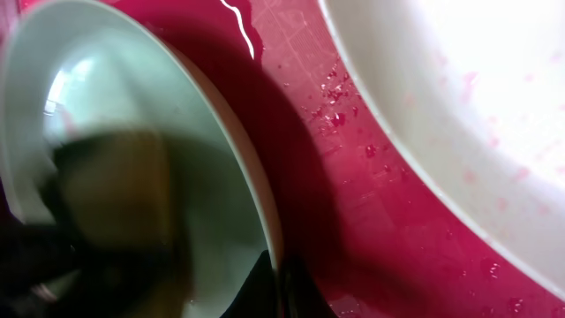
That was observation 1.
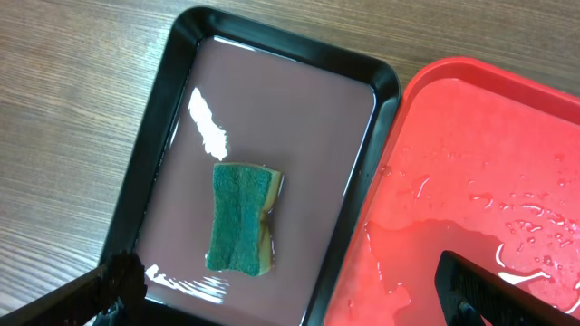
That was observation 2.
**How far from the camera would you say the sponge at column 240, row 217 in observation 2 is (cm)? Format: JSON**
{"value_cm": 24.4}

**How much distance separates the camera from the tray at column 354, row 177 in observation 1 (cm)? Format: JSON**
{"value_cm": 8.2}

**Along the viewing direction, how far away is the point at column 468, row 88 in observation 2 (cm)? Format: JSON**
{"value_cm": 26.0}

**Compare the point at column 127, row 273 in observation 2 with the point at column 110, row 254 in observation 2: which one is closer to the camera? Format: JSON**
{"value": "point at column 127, row 273 in observation 2"}

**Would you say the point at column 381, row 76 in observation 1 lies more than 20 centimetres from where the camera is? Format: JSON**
{"value": false}

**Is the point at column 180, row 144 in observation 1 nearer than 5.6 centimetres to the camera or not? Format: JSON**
{"value": false}

